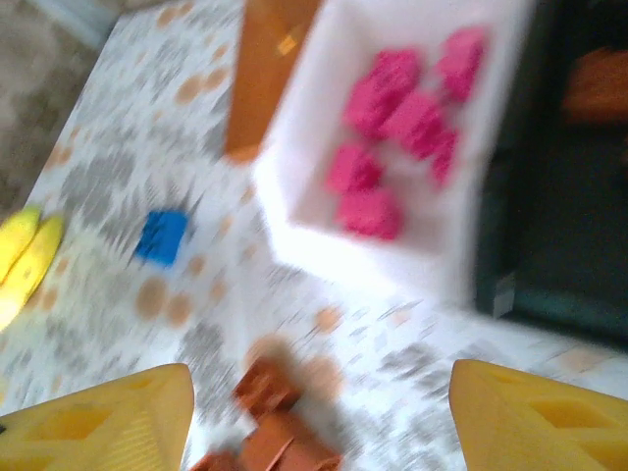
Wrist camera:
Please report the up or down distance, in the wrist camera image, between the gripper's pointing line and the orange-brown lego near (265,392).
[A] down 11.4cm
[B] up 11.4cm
A
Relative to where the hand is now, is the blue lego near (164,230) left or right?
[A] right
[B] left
B
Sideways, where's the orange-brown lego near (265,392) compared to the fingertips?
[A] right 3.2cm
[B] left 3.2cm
B
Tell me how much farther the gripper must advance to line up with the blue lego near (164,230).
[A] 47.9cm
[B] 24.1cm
B
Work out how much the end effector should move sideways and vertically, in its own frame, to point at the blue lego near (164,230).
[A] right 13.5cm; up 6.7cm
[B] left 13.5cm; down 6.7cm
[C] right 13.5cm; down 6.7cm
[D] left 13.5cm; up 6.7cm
B
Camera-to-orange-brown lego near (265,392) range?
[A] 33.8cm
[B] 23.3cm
B
